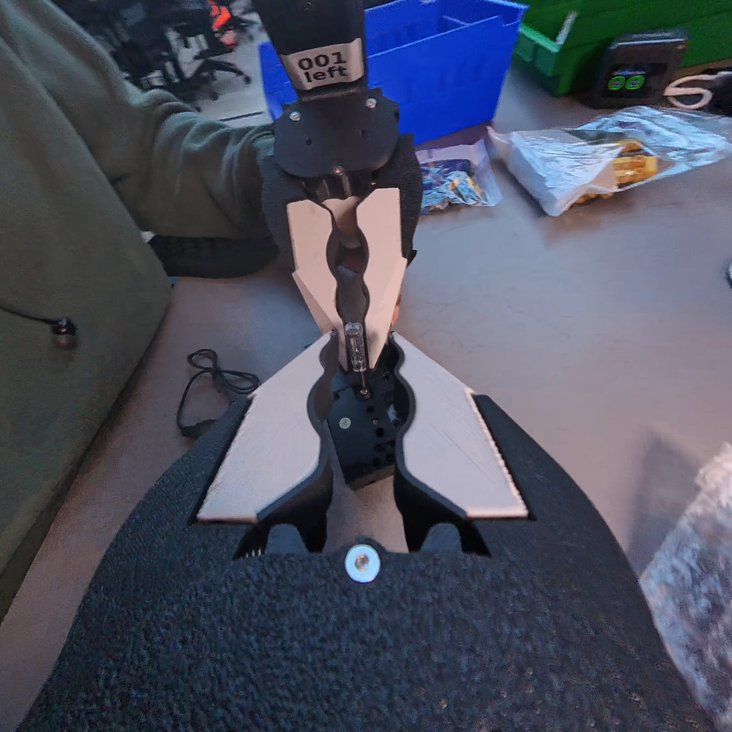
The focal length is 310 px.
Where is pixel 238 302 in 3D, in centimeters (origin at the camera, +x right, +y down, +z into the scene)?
(-12.4, -6.3, 30.1)

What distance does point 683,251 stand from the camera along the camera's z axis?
0.250 m

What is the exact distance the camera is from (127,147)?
0.299 metres

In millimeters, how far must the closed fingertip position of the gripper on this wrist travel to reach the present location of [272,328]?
150

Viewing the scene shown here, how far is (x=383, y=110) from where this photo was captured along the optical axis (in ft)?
0.569

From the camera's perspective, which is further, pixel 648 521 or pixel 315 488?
pixel 648 521

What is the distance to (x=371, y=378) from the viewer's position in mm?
200

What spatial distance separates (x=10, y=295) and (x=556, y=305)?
1.248 feet

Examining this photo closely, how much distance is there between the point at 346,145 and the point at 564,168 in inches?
9.35

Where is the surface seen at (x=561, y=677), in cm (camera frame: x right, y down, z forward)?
(2.6, 4.1, 4.0)

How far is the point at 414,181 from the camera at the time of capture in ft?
0.565

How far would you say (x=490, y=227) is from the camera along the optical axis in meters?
0.304

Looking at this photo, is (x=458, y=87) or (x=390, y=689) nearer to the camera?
(x=390, y=689)

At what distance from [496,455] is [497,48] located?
48.5 cm

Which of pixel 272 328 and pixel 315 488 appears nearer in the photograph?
pixel 315 488

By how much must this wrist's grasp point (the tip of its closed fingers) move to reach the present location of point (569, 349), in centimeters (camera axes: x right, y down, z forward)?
(14.5, 0.3, 6.7)

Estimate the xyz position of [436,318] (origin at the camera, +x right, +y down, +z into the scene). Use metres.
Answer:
(0.058, -0.039, 0.253)

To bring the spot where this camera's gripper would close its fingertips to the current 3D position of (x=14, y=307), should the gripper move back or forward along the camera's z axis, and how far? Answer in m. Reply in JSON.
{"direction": "forward", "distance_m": 0.045}

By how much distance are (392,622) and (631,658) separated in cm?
3.5

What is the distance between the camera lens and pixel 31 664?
16.6 cm

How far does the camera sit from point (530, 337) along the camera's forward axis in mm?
230

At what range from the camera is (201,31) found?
2853 millimetres

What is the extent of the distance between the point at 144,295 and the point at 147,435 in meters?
0.131

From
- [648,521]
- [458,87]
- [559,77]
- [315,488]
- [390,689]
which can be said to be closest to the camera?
[390,689]

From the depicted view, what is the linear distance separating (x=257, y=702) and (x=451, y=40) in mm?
498

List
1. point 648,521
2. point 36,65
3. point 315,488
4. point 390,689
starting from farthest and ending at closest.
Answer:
point 36,65 → point 648,521 → point 315,488 → point 390,689

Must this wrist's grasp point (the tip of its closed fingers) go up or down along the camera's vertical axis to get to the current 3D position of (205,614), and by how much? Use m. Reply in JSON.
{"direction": "down", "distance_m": 0.051}
